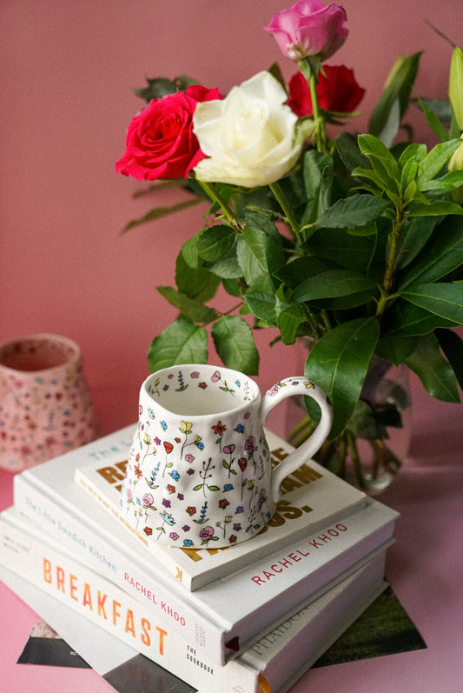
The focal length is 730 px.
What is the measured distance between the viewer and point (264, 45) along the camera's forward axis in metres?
0.91

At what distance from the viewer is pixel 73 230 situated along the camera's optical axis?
99 centimetres

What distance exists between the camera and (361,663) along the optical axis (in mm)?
616

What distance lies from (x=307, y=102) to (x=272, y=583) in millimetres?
476

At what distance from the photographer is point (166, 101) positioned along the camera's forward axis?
23.5 inches

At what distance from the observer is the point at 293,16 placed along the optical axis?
2.03ft

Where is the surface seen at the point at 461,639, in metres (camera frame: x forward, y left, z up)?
(0.65, -0.20, -0.26)

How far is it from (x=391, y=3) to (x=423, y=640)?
0.72 metres

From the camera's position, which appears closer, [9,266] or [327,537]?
[327,537]

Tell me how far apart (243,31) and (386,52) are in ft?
0.59

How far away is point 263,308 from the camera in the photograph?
0.63 m

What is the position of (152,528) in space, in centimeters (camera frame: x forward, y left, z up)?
(58, 6, -14)

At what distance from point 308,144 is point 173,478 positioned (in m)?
0.44

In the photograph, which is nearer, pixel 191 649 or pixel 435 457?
pixel 191 649

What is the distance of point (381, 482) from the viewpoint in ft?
2.69

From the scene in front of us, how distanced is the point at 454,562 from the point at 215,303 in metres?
0.48

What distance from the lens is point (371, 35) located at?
90 centimetres

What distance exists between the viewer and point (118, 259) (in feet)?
3.33

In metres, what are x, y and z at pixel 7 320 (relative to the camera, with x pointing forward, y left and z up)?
(1.03, 0.32, 0.04)

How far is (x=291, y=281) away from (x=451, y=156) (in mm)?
157

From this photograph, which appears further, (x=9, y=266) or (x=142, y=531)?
(x=9, y=266)
